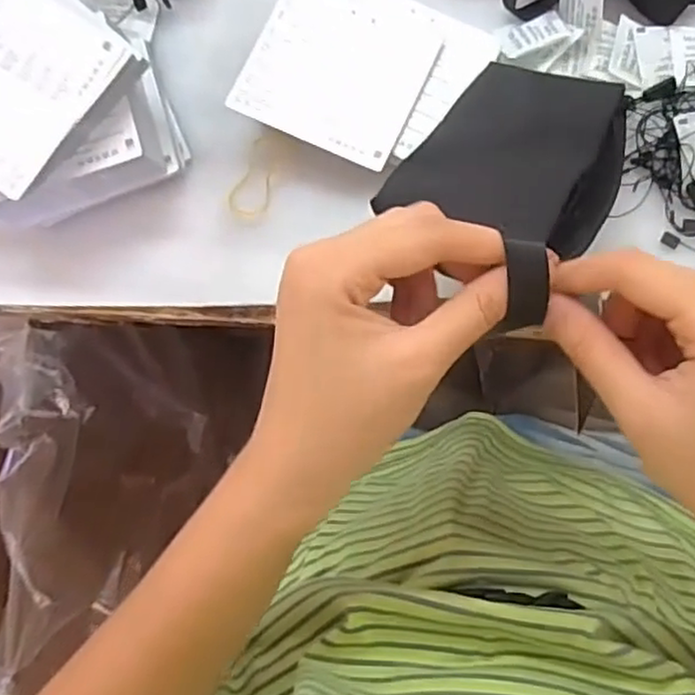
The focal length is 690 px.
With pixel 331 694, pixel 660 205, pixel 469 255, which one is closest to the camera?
pixel 469 255

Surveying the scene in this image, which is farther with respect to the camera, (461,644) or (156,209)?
(156,209)

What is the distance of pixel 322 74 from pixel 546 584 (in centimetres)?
30.4

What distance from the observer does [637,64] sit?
1.255 ft

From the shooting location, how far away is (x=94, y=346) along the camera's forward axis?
0.69 meters

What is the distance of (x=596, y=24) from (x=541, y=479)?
0.27 m

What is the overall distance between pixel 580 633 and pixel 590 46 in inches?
12.63

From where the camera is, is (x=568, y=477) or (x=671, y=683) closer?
(x=671, y=683)

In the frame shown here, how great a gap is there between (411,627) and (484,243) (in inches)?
7.06

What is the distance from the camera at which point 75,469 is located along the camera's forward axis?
2.274ft

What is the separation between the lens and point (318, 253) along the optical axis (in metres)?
0.23

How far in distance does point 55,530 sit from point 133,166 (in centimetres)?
37.8

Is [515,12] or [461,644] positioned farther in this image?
[515,12]

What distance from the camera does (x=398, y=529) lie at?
1.202 feet

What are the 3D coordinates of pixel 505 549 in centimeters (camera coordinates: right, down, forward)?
(8.0, 9.9, 34.2)

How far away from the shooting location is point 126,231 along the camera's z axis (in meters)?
0.46

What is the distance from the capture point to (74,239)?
1.536 feet

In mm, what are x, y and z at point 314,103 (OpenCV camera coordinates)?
(-17, -143, 401)

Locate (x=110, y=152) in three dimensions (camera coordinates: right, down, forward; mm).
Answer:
(-127, -110, 404)

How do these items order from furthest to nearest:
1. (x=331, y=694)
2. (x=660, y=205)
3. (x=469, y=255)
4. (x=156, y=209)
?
1. (x=156, y=209)
2. (x=660, y=205)
3. (x=331, y=694)
4. (x=469, y=255)

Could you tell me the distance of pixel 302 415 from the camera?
0.25m

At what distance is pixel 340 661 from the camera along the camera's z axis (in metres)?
0.32

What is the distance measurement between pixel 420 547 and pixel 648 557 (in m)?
0.14
